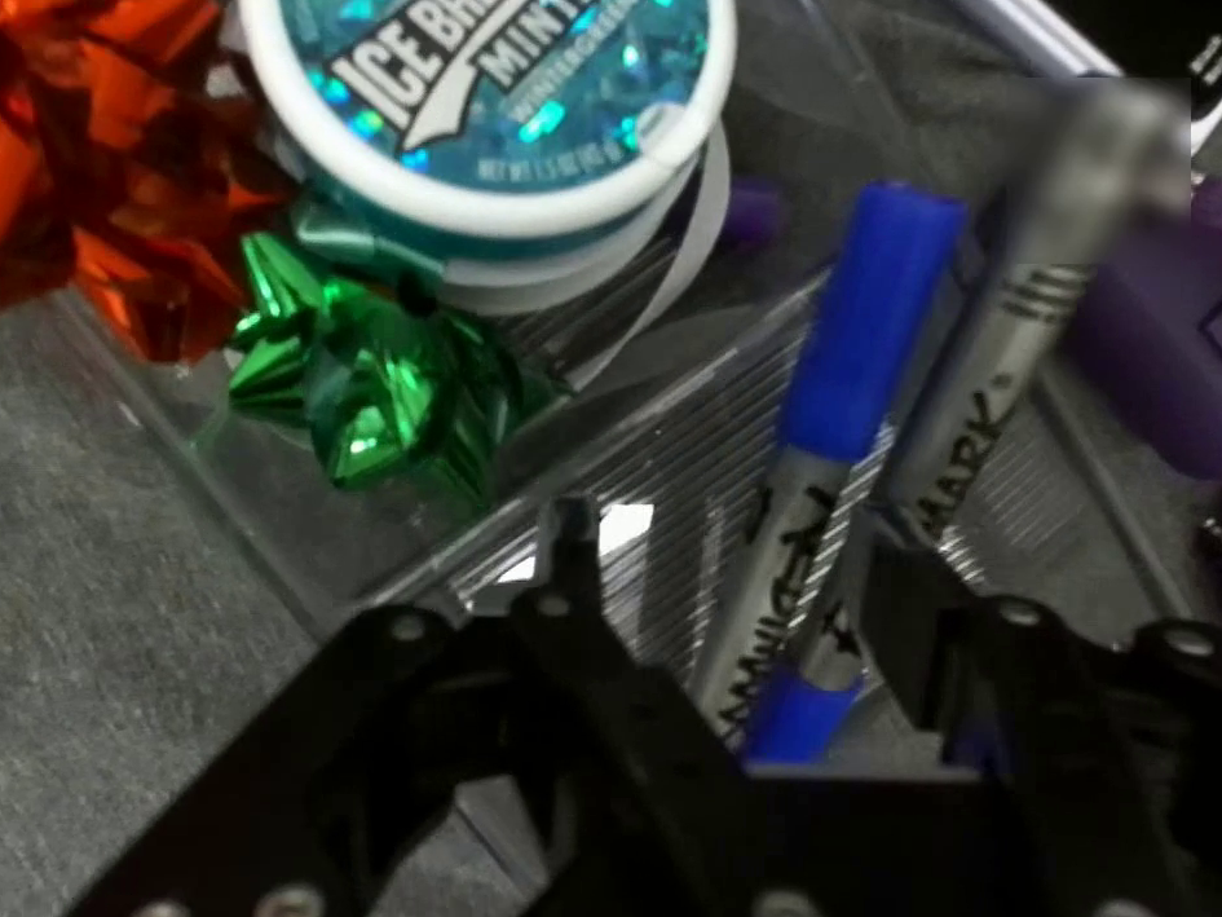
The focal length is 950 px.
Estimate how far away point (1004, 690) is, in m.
0.102
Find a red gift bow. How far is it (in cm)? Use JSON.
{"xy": [83, 154], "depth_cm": 13.1}
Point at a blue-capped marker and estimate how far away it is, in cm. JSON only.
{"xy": [820, 459], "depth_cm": 16.1}
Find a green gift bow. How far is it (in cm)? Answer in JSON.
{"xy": [392, 377], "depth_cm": 15.7}
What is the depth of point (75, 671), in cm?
21.3
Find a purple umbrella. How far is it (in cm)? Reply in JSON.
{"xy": [1195, 377], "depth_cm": 19.4}
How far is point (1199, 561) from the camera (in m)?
0.239
